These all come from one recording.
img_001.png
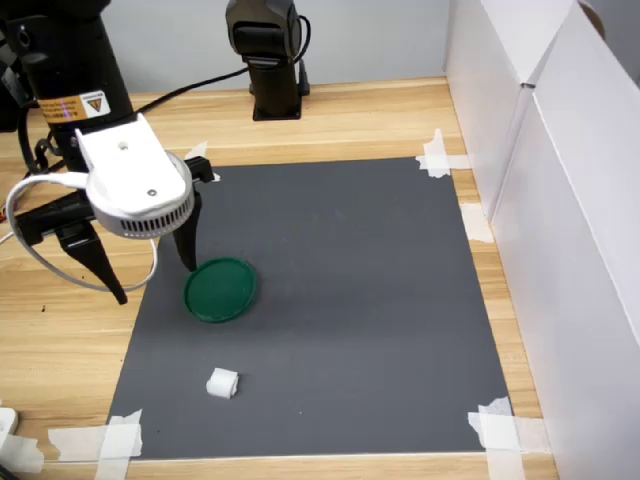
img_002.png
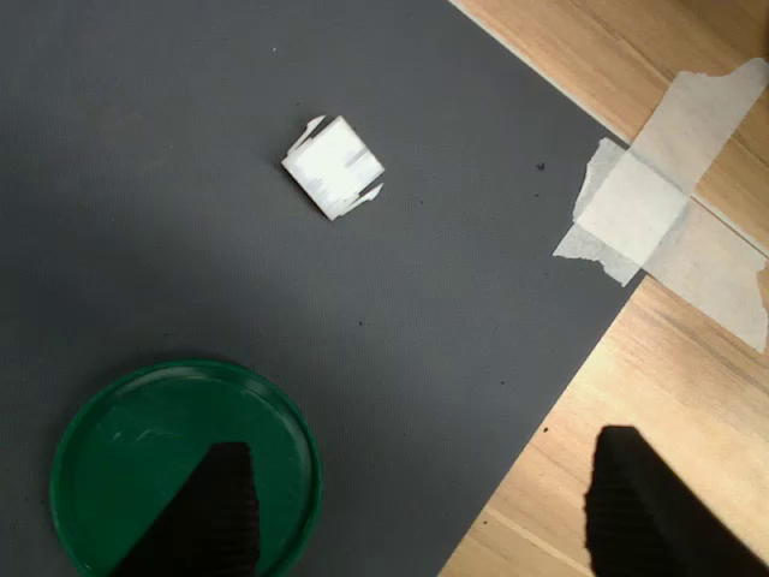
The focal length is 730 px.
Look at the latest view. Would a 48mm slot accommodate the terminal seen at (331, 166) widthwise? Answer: yes
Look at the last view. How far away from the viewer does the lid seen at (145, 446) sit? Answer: approximately 248mm
